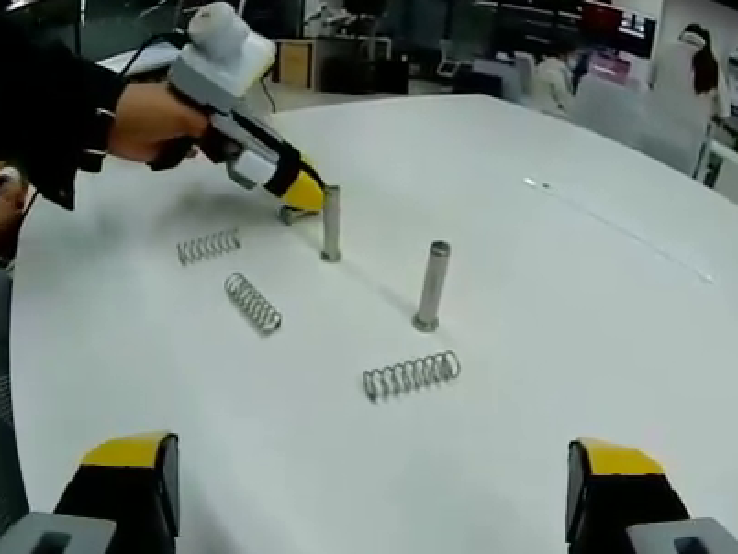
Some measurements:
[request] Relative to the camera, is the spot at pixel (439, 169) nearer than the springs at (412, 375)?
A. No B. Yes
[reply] A.
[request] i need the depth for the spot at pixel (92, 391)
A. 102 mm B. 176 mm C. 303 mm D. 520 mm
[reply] B.
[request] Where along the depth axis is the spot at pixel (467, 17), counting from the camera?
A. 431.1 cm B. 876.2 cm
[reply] A.
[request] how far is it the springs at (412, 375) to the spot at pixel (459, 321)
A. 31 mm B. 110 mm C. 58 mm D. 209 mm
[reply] C.
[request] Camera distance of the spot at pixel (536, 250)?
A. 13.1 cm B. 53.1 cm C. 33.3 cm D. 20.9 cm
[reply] C.
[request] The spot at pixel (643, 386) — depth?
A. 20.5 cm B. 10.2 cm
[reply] A.
